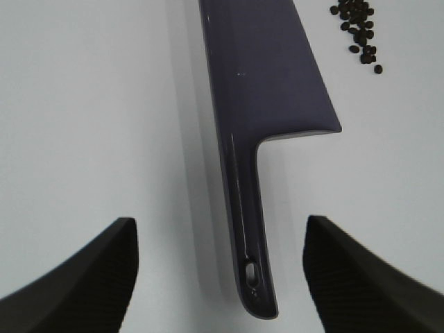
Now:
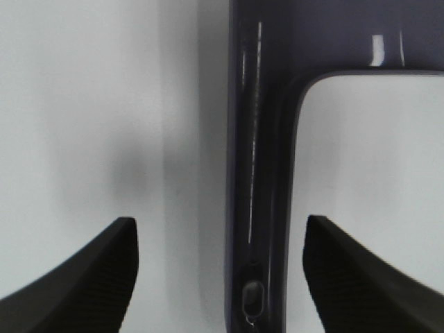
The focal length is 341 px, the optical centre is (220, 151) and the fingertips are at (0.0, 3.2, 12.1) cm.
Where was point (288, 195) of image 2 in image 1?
[261, 211]
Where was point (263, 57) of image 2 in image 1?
[234, 134]
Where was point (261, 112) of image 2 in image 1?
[238, 163]
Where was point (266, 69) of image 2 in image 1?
[236, 140]
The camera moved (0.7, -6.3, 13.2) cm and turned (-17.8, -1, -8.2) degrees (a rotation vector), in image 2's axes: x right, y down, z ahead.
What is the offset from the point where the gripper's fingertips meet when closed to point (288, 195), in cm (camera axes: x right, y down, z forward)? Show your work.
Match in image 1: (261, 211)
Lens distortion: small
Corrected for the turn = (261, 211) rotated by (17.8, 1, 8.2) degrees = (265, 110)
Disparity in y = 110 - 195 = -85 px
Pixels from centre = 110 - 151 = -41 px
Depth = (focal length * move down - pixels from centre * move ahead) / disparity = (341 * (-6.3) - (-41) * 13.2) / (-85) = (-2148.3 - (-541.2)) / (-85) = -1607.1 / (-85) = 18.9 cm
Right of the camera = (x - centre x) * depth / focal length = (288 - 220) * 18.9 / 341 = 3.8 cm
Down from the camera = (y - centre y) * depth / focal length = (195 - 151) * 18.9 / 341 = 2.4 cm
Offset = (right, down, depth) - fingertips = (3.8, 2.4, 18.9) - (0.0, 3.2, 12.1) = (3.8, -0.8, 6.8) cm
Is that point where the fingertips would close? no
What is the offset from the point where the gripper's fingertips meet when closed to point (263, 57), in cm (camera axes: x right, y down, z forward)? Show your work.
Match in image 1: (234, 134)
Lens distortion: small
Corrected for the turn = (234, 134) rotated by (17.8, 1, 8.2) degrees = (252, 26)
Disparity in y = 26 - 57 = -31 px
Pixels from centre = 26 - 151 = -125 px
Depth = (focal length * move down - pixels from centre * move ahead) / disparity = (341 * (-6.3) - (-125) * 13.2) / (-31) = (-2148.3 - (-1650)) / (-31) = -498.3 / (-31) = 16.1 cm
Right of the camera = (x - centre x) * depth / focal length = (263 - 220) * 16.1 / 341 = 2.0 cm
Down from the camera = (y - centre y) * depth / focal length = (57 - 151) * 16.1 / 341 = -4.4 cm
Offset = (right, down, depth) - fingertips = (2.0, -4.4, 16.1) - (0.0, 3.2, 12.1) = (2.0, -7.6, 4.0) cm
Is that point where the fingertips would close? no
